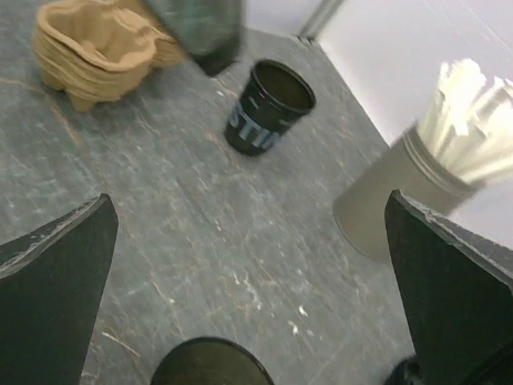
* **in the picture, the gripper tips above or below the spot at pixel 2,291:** above
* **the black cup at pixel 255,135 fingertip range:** 42 cm
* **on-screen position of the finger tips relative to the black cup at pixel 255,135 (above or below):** below
